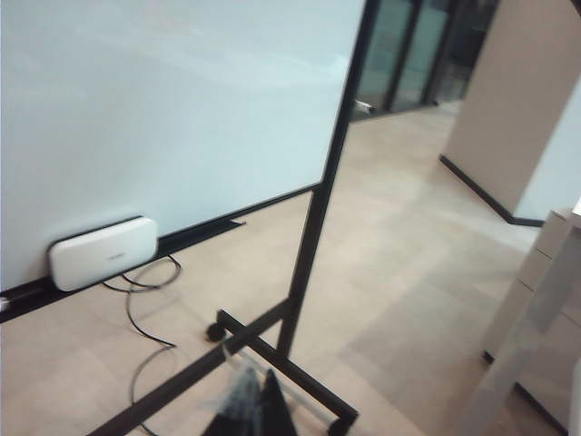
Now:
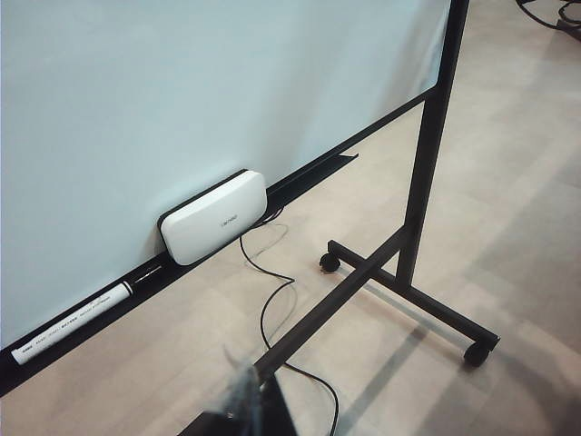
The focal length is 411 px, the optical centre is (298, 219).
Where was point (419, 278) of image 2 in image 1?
[298, 355]
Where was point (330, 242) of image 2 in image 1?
[220, 312]
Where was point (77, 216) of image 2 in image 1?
out of view
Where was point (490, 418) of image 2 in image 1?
out of view
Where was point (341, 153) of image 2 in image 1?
[231, 220]
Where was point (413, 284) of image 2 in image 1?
[289, 357]
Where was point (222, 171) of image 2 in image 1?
[119, 213]
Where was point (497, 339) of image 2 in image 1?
[357, 414]
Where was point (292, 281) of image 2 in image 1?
[173, 346]
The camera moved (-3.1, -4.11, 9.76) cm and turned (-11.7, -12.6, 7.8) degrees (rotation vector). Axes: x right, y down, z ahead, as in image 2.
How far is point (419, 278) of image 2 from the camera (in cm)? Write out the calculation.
Match in image 1: (298, 355)
Lens distortion: small
Corrected for the turn = (298, 355) rotated by (11.7, 12.6, -7.8) degrees = (401, 262)
Disparity in x = 401 - 419 = -18 px
Pixels from centre = 401 - 298 = 103 px
Depth = (focal length × move right - pixels from centre × move ahead) / disparity = (411 × (-3.1) - 103 × 9.76) / (-18) = (-1274.1 - 1005.28) / (-18) = -2279.38 / (-18) = 126.6 cm
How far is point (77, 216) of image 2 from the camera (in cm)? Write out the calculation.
Match in image 1: out of view, so can't triangulate
Estimated depth ≈ 35.4 cm
